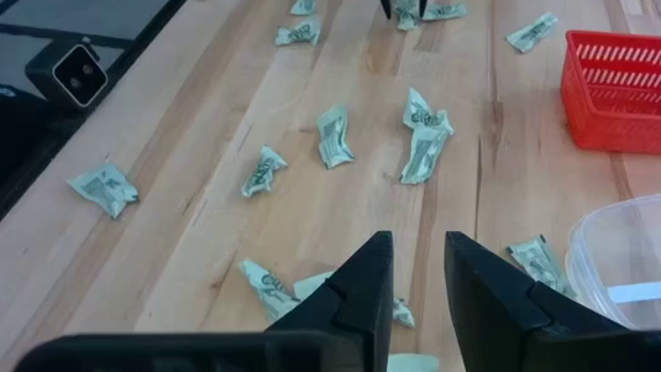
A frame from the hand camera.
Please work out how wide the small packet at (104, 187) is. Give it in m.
about 0.031 metres

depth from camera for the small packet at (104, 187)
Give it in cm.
about 32.3 centimetres

